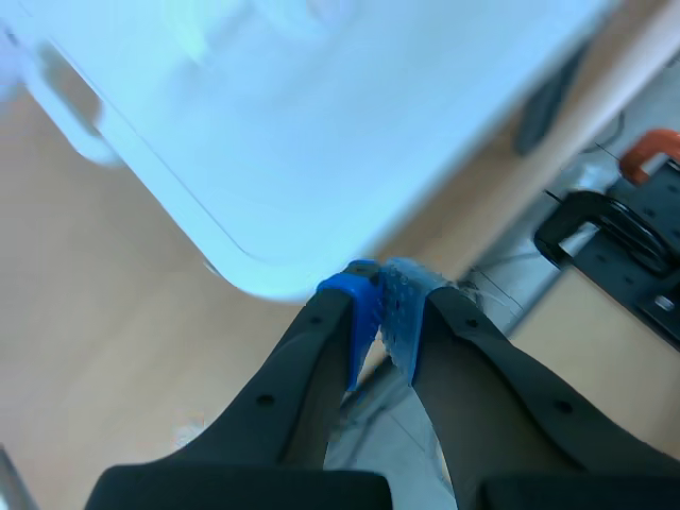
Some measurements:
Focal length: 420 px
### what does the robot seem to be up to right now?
maybe reaching toward a work surface

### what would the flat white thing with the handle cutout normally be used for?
probably holding or carrying things, or as a cutting board

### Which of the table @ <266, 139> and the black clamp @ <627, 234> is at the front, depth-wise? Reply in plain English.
Should be the table.

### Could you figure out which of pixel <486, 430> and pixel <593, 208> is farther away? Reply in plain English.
The more distant is pixel <593, 208>.

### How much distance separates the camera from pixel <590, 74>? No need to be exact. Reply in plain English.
Its depth is about 437 mm.

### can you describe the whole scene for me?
a dark gripper with blue fingertips points down over a light wood-coloured surface, with a large pale white-blue tray-like thing with a handle at the top. off to the right there's a gap showing a grey floor and cables, plus some black hardware and an orange-red handle-like piece. much of the view is blurry.

